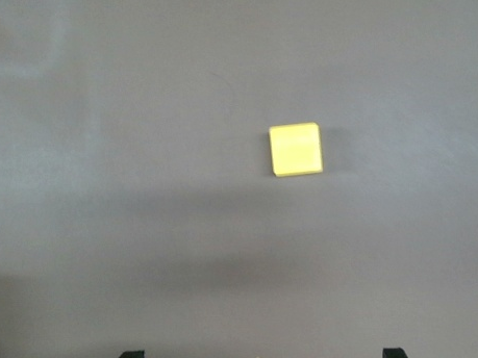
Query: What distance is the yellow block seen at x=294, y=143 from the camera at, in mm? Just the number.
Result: 406
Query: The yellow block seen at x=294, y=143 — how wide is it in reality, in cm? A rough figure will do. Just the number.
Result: 5
